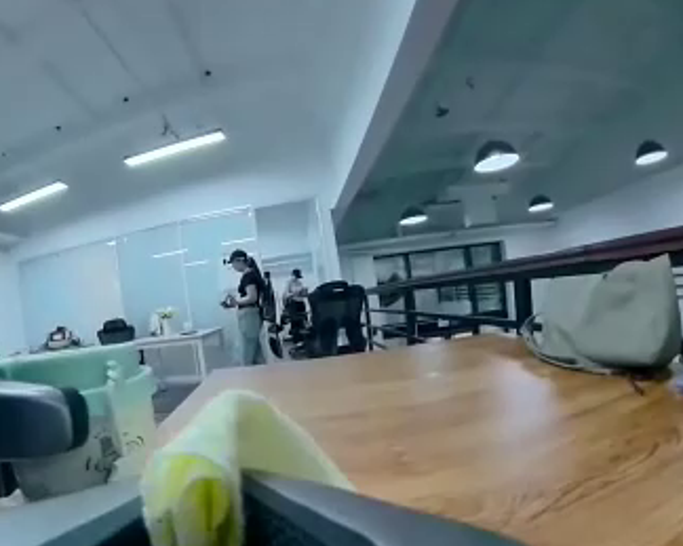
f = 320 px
What's the depth of the spot at pixel (401, 426) in this frame? Roughly is fine.
It's 0.5 m away.
Where along the depth axis is the spot at pixel (203, 220), counting from the camera? Roughly is fine.
Around 4.1 m.
Is the camera more than 2 m away from the spot at pixel (106, 216)? (yes/no)
Yes
Distance of the spot at pixel (230, 275) from the lens? Roughly is fine.
4.1 m from the camera.
Which is farther out, the spot at pixel (315, 135) or the spot at pixel (336, 148)?
Probably the spot at pixel (315, 135).
What's the 3D distance the spot at pixel (401, 426) to the spot at pixel (336, 148)? Roughly is fine.
It's about 3.7 m.
Is the spot at pixel (245, 68) nearer than 6.8 m to the camera or not? (yes/no)
Yes
